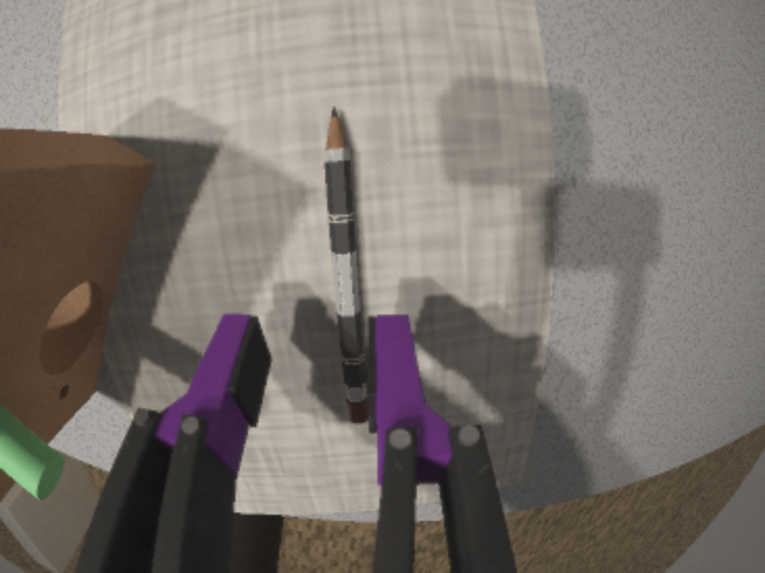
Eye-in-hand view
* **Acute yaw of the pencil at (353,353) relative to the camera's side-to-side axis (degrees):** 87 degrees
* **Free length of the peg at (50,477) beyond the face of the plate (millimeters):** 27 mm
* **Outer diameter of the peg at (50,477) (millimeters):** 18 mm
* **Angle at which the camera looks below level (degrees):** 71 degrees
